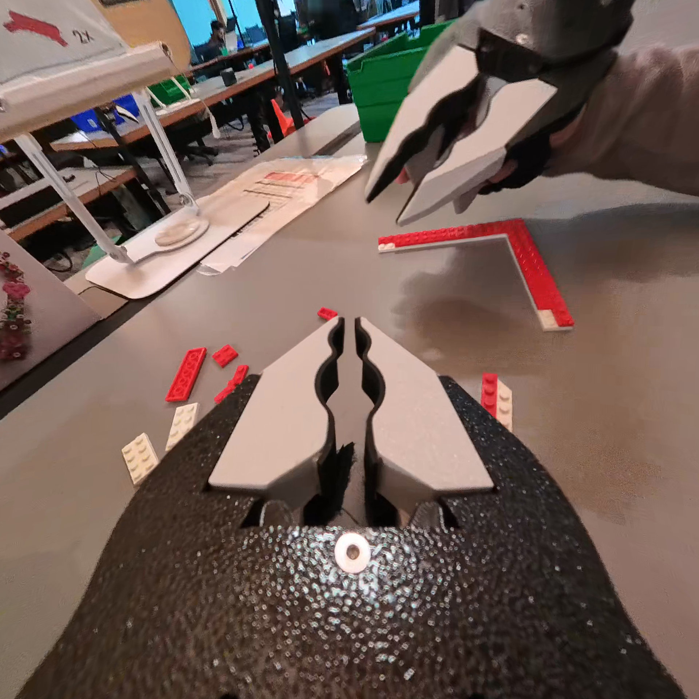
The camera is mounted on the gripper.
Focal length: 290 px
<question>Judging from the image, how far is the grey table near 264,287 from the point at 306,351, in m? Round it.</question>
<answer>~0.20 m</answer>
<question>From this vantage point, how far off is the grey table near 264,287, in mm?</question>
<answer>Close to 288 mm.</answer>
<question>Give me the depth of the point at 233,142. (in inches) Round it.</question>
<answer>About 158 in from the camera.</answer>
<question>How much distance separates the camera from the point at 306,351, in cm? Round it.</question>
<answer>It's about 11 cm away.</answer>
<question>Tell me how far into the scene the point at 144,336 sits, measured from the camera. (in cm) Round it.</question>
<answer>It's roughly 28 cm from the lens.</answer>
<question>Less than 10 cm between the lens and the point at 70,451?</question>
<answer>no</answer>
